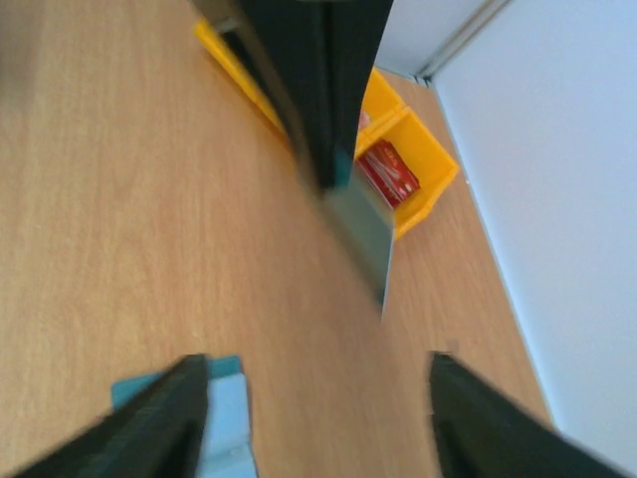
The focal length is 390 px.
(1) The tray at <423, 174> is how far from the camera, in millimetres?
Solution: 581 mm.
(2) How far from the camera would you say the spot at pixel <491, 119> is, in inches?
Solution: 27.6 in.
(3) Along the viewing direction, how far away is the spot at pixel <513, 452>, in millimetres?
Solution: 55 mm.
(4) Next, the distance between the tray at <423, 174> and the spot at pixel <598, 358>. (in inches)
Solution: 13.8 in.
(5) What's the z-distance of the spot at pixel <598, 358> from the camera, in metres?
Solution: 0.535 m.
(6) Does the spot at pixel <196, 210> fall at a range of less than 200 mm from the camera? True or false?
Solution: False.
